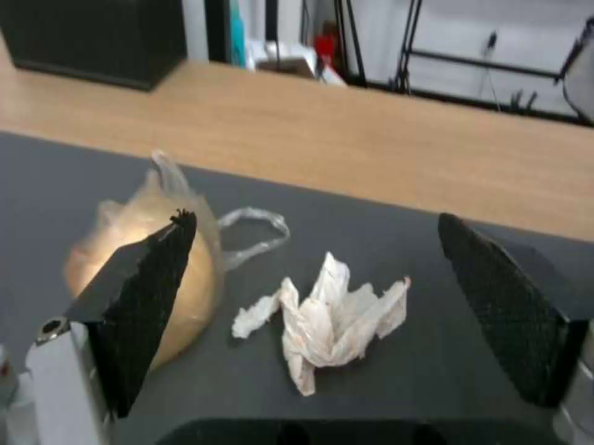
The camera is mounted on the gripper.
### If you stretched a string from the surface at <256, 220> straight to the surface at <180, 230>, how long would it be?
16.9 cm.

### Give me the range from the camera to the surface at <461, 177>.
37.0 cm.

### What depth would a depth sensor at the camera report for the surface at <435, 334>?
21.8 cm.

